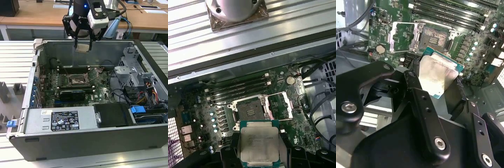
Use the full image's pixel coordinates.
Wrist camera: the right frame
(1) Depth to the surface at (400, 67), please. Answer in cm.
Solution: Close to 13 cm.
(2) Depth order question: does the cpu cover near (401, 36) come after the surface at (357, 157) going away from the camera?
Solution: yes
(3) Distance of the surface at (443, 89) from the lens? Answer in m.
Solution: The surface at (443, 89) sits about 0.16 m away.
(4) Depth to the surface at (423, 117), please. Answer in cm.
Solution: Maybe 7 cm.
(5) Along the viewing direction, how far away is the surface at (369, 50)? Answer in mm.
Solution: Around 320 mm.
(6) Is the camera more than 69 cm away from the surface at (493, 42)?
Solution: no
